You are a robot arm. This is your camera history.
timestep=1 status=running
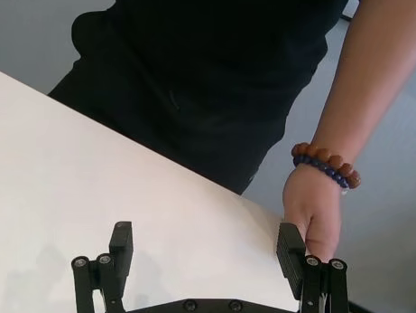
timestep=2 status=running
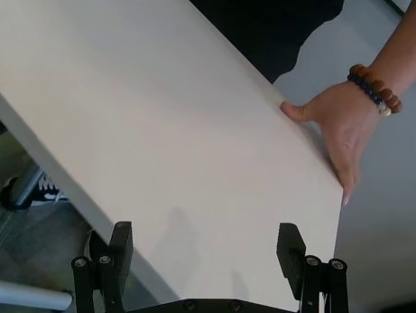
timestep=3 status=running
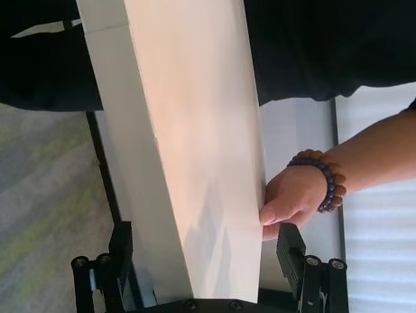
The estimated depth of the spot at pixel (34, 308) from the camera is 112.6 centimetres.
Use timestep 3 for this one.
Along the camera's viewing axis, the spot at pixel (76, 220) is 138.6 centimetres out.
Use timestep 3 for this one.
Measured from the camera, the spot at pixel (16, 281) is 105.9 centimetres away.
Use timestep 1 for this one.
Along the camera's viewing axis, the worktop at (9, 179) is 29.3 centimetres out.
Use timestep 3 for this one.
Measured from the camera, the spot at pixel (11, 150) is 106.7 centimetres away.
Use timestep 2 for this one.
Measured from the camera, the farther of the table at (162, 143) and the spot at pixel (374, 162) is the spot at pixel (374, 162).
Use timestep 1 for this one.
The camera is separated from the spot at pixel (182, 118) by 53.1 centimetres.
